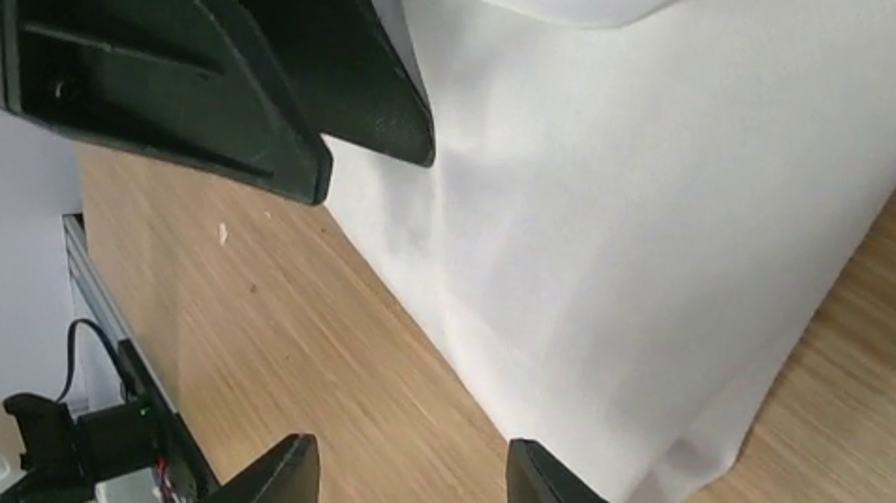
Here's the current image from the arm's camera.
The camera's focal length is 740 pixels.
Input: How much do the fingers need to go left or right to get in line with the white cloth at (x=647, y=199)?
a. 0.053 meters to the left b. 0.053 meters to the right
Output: b
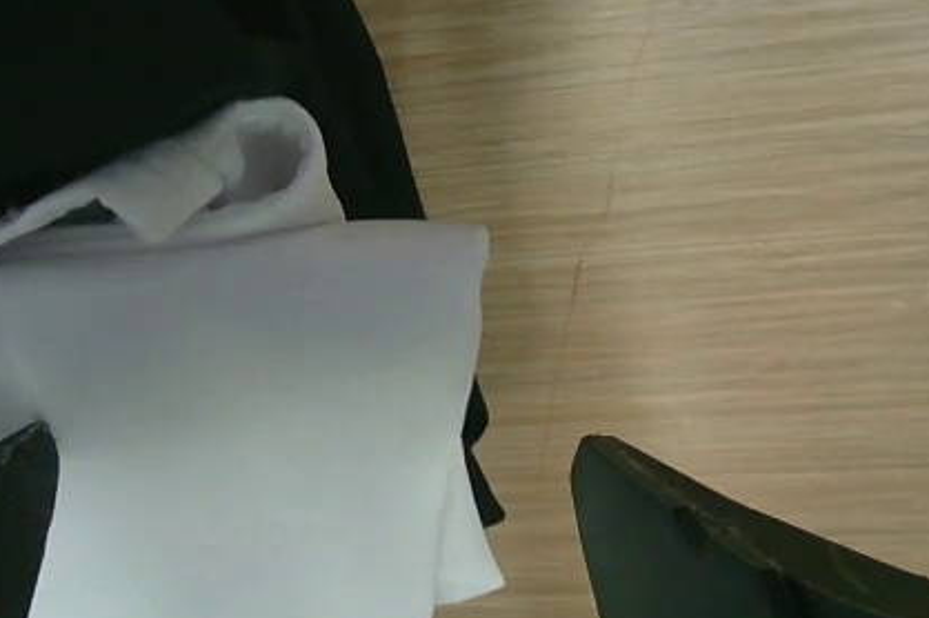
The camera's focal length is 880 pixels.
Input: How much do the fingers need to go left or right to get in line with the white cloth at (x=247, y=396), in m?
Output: 0.013 meters to the left
